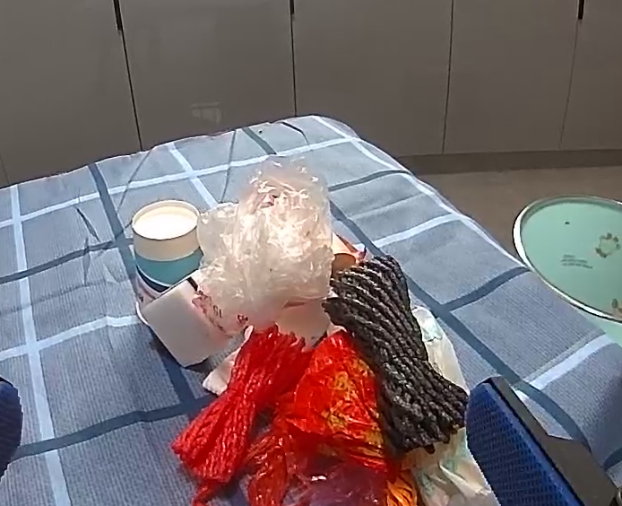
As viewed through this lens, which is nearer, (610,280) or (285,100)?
(610,280)

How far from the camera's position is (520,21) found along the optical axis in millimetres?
1333

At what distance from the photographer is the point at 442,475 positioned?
267 mm

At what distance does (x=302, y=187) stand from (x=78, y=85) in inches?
47.19

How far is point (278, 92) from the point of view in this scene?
1.389 m

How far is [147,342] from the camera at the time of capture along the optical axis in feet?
1.347

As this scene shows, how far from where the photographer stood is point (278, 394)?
32.9 cm

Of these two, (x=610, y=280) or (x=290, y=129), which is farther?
(x=290, y=129)

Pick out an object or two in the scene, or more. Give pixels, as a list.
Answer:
- crumpled clear bag (266, 239)
- red net (240, 419)

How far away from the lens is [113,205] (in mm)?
562

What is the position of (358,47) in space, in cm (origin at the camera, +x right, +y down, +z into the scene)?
(12.9, -52.0, 134.0)

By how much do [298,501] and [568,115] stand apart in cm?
156.3

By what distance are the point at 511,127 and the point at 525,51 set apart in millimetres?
234

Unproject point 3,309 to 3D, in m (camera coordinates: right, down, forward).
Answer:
(-0.269, 0.053, 0.432)

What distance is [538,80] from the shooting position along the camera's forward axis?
1.443 m

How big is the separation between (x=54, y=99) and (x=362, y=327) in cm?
131.3

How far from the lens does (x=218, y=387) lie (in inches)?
14.48

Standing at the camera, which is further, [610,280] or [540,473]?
[610,280]
